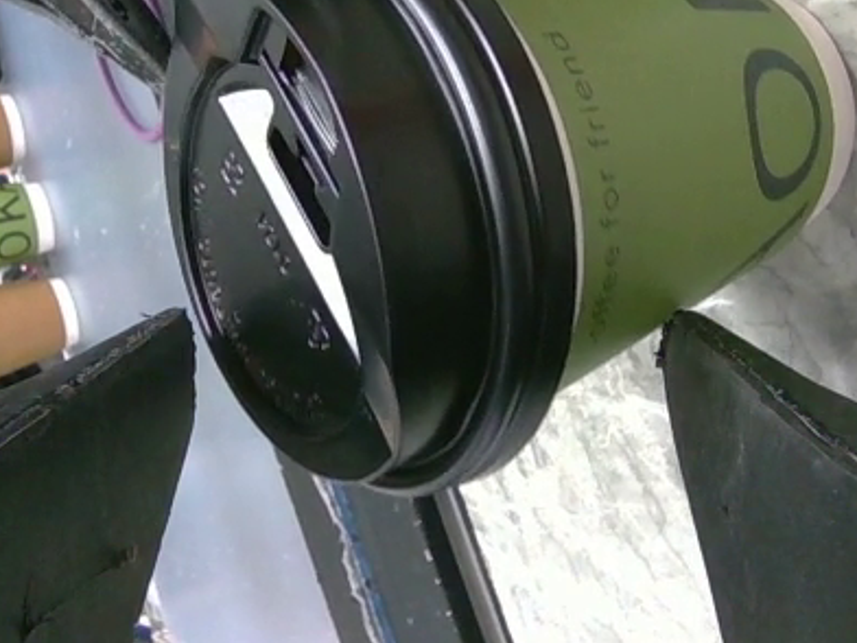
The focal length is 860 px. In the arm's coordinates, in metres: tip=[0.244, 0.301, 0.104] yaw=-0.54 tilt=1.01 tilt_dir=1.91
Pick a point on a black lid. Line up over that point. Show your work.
Black lid: at (416, 141)
Spot straight below the gripper: (429, 329)
Error right in the picture ~ 0.028 m
Error up in the picture ~ 0.040 m
Picture right, in the arm's axes = (cos(yaw), sin(yaw)) = (cos(-0.54), sin(-0.54)) = (0.858, -0.514)
Picture up, in the arm's axes = (-sin(yaw), cos(yaw)) = (0.514, 0.858)
Move = error right * picture right + error up * picture up = 0.028 * (0.858, -0.514) + 0.040 * (0.514, 0.858) = (0.045, 0.020) m
Goal = tip + move = (0.244, 0.301) + (0.045, 0.020) = (0.289, 0.321) m
Length of the move = sqrt(0.045**2 + 0.020**2) = 0.049 m
Lined up before the move (within 0.02 m)? 0.049 >= 0.02, so no
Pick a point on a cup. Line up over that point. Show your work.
Cup: at (503, 160)
Spot straight below the gripper: (429, 329)
Error right in the picture ~ 0.034 m
Error up in the picture ~ 0.038 m
Picture right, in the arm's axes = (cos(yaw), sin(yaw)) = (cos(-0.54), sin(-0.54)) = (0.858, -0.514)
Picture up, in the arm's axes = (-sin(yaw), cos(yaw)) = (0.514, 0.858)
Move = error right * picture right + error up * picture up = 0.034 * (0.858, -0.514) + 0.038 * (0.514, 0.858) = (0.049, 0.015) m
Goal = tip + move = (0.244, 0.301) + (0.049, 0.015) = (0.293, 0.316) m
Length of the move = sqrt(0.049**2 + 0.015**2) = 0.051 m
Lined up before the move (within 0.02 m)? 0.051 >= 0.02, so no
